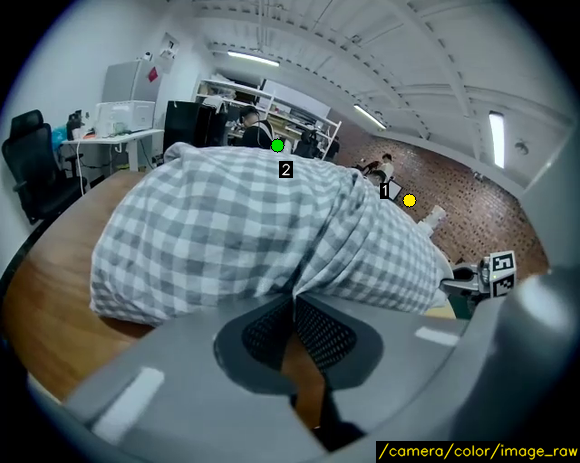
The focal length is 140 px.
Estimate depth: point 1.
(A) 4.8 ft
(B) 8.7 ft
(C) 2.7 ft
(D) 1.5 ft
B
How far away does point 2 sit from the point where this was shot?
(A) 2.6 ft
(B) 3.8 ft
B
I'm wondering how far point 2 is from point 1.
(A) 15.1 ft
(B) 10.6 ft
B
